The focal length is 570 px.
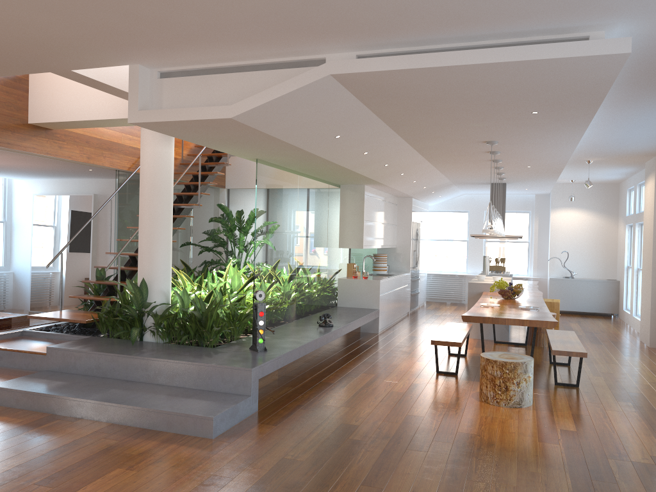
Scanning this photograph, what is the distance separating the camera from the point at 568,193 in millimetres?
11992

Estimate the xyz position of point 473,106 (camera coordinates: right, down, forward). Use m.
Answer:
(1.18, -1.13, 4.59)

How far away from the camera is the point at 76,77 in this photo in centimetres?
471

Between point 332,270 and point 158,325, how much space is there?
357 centimetres

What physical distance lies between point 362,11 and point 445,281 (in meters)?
10.7

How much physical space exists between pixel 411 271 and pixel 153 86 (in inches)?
296

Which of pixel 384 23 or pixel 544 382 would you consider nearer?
pixel 384 23

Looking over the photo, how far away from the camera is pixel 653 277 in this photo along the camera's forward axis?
26.3 feet

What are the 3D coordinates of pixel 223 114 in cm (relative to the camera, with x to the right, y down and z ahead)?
(-74, -93, 405)

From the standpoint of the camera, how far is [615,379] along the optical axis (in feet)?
19.9

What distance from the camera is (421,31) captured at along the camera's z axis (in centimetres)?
346

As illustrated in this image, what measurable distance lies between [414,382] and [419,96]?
2.88m

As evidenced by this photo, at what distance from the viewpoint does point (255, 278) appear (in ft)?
20.1

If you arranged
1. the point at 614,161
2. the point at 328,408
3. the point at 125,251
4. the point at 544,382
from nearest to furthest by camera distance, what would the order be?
the point at 328,408 → the point at 544,382 → the point at 125,251 → the point at 614,161

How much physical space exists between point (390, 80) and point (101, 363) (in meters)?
3.45

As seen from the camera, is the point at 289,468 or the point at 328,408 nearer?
the point at 289,468

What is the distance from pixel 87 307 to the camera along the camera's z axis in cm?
677

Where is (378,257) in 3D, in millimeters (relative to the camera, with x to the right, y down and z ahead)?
(920, 205, 10395)

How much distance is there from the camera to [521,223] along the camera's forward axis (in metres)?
12.9

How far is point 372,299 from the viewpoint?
8.69m

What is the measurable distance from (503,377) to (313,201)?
374 centimetres

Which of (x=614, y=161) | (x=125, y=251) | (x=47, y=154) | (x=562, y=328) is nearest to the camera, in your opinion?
(x=47, y=154)

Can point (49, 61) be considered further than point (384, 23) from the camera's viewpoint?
Yes
